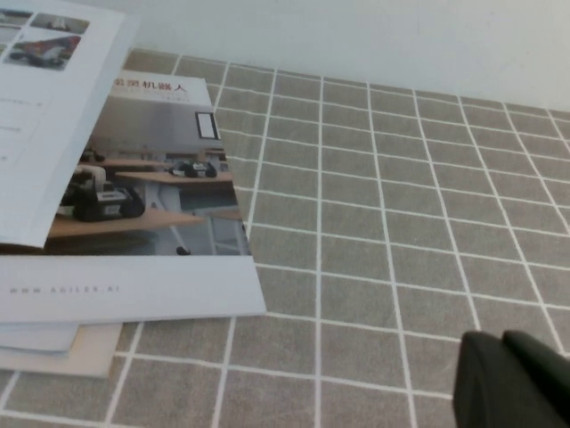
**How far does the camera sit from the surface at (x=183, y=282)? Give it in cm. Reply in plain English.**
Around 31.0 cm.

**How far apart, point to point, are the surface at (x=264, y=29) and the surface at (x=245, y=240)? Give it in cm. Reply in plain English.**
Roughly 26.9 cm in a straight line.

**How far is the surface at (x=563, y=126) from where the picture was taken? Give it in cm. Reply in plain English.**
I'd say 55.6 cm.

**Tell me the distance from the viewpoint to the surface at (x=117, y=79). Give it in cm. Reply in plain English.**
47.5 cm from the camera.

**Please tell me the depth of the surface at (x=264, y=29) as seen from the camera. Give it in cm. Reply in plain English.**
52.9 cm, roughly.

**Between the surface at (x=183, y=282) and the surface at (x=563, y=126), how far is it? Give it in cm. Reply in plain English.**
Somewhere around 44.3 cm.

**how far away is the surface at (x=437, y=58) from the camera in this shot
Give it in cm. Reply in plain English.**
Around 54.1 cm.

**Could you estimate how far the surface at (x=206, y=305) is from the camera? Give it in cm. Reply in plain English.**
30.0 cm, roughly.

